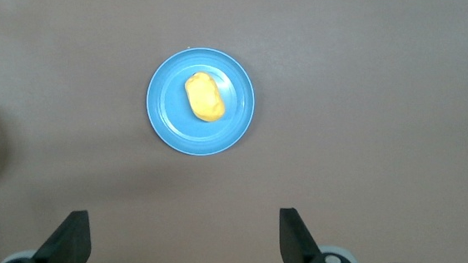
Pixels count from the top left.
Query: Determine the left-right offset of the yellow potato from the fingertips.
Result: 1.6 cm right
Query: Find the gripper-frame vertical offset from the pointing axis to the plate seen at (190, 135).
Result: 6.3 cm down
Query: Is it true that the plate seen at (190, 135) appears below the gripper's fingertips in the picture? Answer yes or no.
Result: No
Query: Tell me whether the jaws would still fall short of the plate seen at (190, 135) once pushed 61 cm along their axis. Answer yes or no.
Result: No
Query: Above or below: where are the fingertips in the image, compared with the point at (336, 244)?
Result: Above
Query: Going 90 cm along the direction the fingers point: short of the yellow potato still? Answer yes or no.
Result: No
